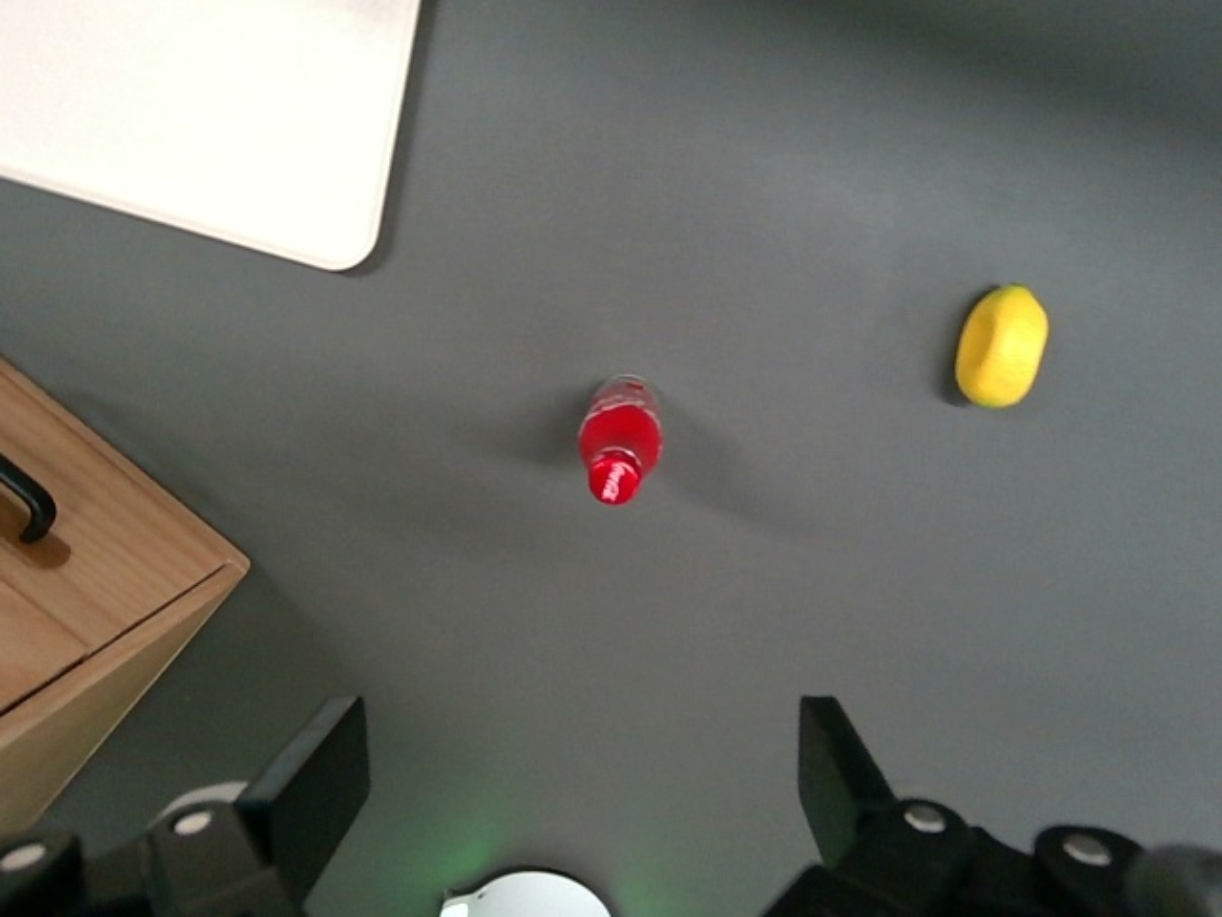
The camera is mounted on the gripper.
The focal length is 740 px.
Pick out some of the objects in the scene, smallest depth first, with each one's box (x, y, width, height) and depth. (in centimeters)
- red bottle: [579, 374, 84, 130]; 42.5 cm
- wooden drawer cabinet: [0, 361, 248, 472]; 47.7 cm
- yellow mango: [955, 285, 93, 124]; 50.3 cm
- white rectangular board: [0, 0, 420, 269]; 52.4 cm

